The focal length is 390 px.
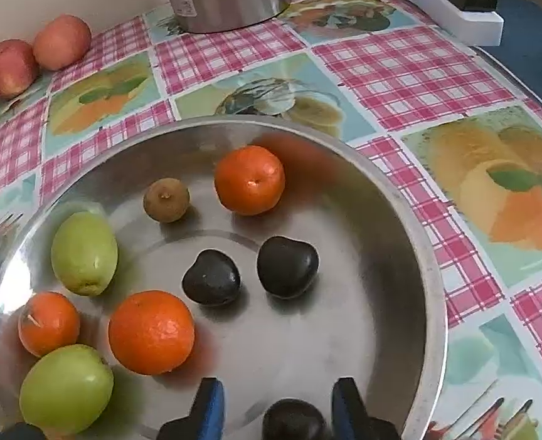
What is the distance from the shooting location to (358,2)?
0.360 m

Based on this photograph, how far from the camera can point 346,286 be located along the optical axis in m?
0.179

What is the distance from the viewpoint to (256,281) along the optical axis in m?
0.191

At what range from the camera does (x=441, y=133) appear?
0.231m

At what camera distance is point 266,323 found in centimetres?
17.6

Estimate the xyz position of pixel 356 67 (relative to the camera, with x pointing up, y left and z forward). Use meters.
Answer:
(0.124, -0.066, 0.285)

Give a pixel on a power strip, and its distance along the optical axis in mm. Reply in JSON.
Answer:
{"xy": [457, 17], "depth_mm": 286}

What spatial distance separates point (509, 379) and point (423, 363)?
0.059m

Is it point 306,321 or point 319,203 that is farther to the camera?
point 319,203

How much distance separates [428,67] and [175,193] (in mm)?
221

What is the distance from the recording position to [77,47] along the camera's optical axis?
1.280 ft

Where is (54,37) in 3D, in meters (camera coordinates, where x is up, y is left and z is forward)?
(0.228, 0.250, 0.366)

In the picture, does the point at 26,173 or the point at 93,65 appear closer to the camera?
the point at 26,173

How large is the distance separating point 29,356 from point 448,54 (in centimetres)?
37.8

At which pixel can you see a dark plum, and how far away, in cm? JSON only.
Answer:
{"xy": [293, 432], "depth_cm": 12.4}

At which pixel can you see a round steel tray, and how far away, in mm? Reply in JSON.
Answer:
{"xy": [402, 249], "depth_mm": 157}

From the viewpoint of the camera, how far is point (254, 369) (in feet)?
0.539

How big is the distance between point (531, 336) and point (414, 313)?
71 millimetres

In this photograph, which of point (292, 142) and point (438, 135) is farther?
point (438, 135)

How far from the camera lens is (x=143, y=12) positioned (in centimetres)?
45.2
